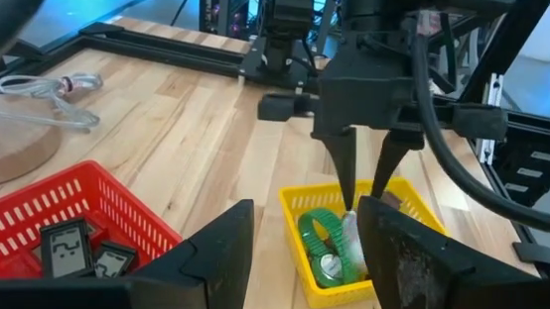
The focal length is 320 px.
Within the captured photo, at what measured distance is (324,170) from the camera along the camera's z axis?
439 millimetres

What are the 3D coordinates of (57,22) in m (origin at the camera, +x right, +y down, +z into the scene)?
(-1.820, -1.107, 2.686)

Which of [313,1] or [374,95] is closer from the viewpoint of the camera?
[374,95]

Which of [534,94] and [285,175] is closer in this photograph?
[285,175]

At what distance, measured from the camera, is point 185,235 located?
0.331m

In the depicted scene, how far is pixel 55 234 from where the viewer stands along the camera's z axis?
28.1cm

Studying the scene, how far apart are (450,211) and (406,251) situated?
396mm

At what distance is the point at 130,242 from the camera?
0.312 metres

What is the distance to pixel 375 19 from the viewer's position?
0.734 ft

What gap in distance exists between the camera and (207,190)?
382mm

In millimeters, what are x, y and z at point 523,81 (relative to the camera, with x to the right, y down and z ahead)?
(2429, -713, 3066)

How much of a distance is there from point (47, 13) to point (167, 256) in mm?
3589

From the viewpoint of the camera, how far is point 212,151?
44.0cm

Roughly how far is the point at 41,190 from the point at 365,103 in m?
0.286

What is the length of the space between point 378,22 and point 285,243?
0.230 meters

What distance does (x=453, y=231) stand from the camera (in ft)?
1.265

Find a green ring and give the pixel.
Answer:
(320, 233)

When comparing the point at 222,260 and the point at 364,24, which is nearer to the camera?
the point at 222,260
